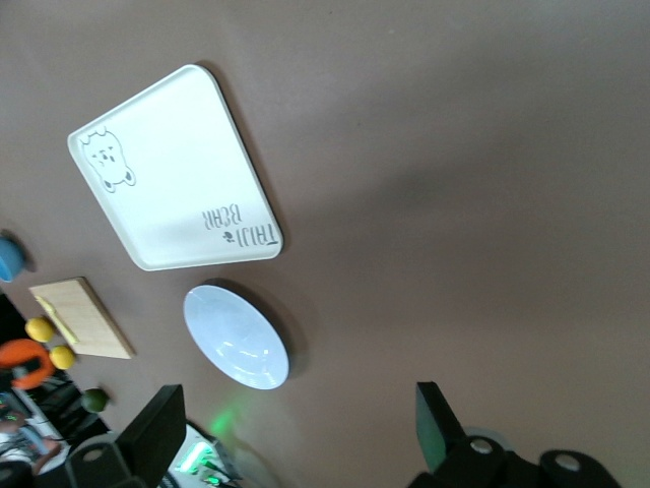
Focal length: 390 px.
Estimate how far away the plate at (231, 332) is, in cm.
65.4
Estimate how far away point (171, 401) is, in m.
0.135
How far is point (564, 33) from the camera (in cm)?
28.9
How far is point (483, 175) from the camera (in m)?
0.368
